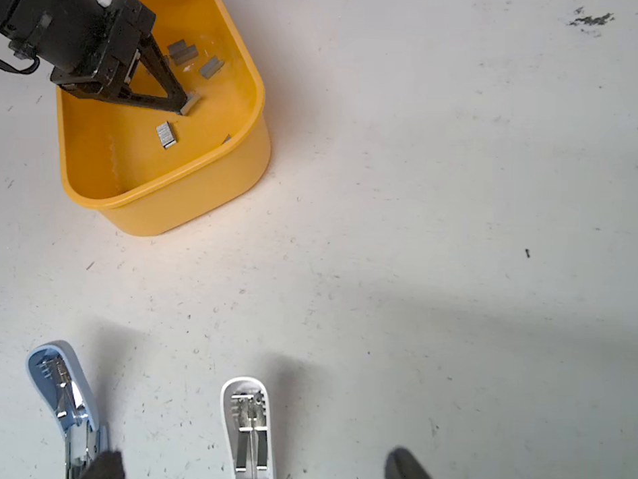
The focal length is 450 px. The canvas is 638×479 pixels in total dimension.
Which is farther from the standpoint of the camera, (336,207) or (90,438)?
(336,207)

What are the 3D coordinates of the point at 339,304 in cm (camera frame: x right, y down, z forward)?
(1.1, 3.8, 30.0)

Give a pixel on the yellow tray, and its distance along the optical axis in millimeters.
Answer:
[190, 206], 330 millimeters

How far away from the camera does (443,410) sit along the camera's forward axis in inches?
10.35

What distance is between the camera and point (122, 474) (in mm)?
90

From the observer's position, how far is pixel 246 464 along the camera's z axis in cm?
24.7

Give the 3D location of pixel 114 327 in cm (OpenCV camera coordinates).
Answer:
(-15.2, 6.0, 32.0)

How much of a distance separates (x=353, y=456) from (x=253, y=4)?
423 millimetres

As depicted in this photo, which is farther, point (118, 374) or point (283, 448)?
point (118, 374)

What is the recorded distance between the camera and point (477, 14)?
40.5cm

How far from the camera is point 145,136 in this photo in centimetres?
40.5

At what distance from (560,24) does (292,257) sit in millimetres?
276

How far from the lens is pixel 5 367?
31.9 centimetres

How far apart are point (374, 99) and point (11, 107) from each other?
419 millimetres

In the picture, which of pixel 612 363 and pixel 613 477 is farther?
pixel 612 363

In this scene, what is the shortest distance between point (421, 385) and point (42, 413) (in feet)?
0.827

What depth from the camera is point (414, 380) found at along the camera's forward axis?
0.894ft

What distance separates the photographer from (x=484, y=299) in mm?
288
